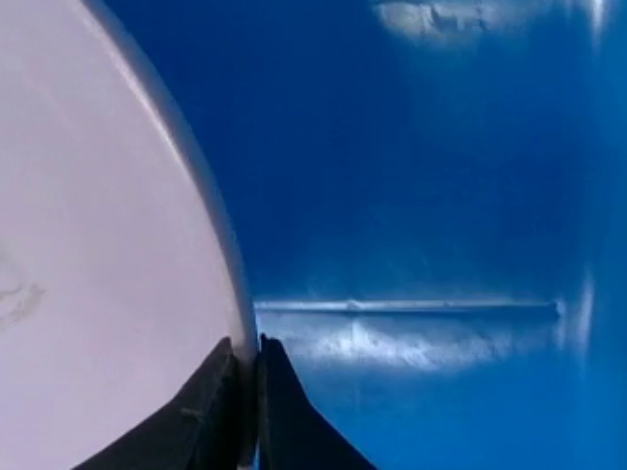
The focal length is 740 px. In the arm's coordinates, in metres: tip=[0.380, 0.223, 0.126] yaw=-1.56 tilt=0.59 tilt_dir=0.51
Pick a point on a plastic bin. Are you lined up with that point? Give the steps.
Plastic bin: pixel (514, 79)
Where the gripper would land: (363, 209)
Gap right in the image ≈ 0.043 m
Gap up in the image ≈ 0.044 m
Image right, in the arm's axes = (cos(yaw), sin(yaw)) = (cos(-1.56), sin(-1.56)) = (0.011, -1.000)
Image up, in the arm's axes = (-sin(yaw), cos(yaw)) = (1.000, 0.011)
Move = gap right * image right + gap up * image up = 0.043 * (0.011, -1.000) + 0.044 * (1.000, 0.011) = (0.044, -0.043) m
Goal = tip + move = (0.380, 0.223) + (0.044, -0.043) = (0.424, 0.180) m
Length of the move = sqrt(0.044^2 + (-0.043)^2) = 0.062 m
Lined up (within 0.02 m)? 0.062 >= 0.02, so no
